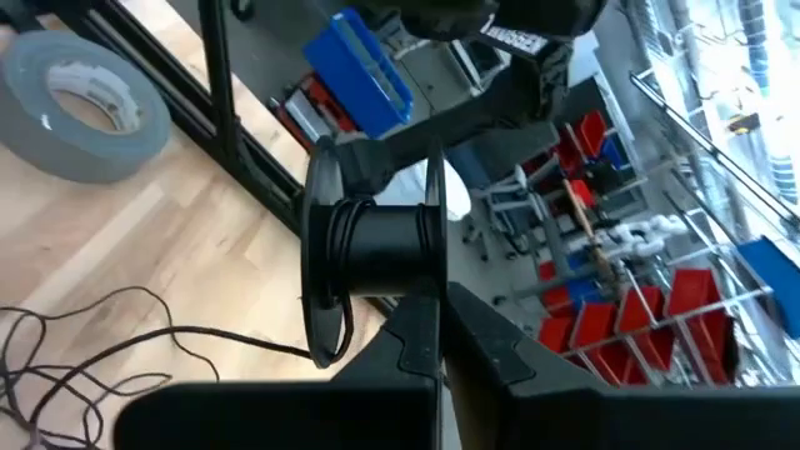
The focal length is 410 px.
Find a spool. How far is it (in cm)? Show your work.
Pixel: (373, 248)
Endpoints: (301, 252), (445, 252)
Size in pixels = 445 − 301 = 144 px
True size ≈ 4.1 cm
Distance = focal length × true size ÷ size in pixels = 410 × 4.1 ÷ 144 = 11.7 cm
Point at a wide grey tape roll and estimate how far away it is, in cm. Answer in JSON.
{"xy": [54, 61], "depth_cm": 35.8}
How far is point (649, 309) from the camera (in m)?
2.72
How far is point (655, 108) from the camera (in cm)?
447.8
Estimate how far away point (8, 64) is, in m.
0.33
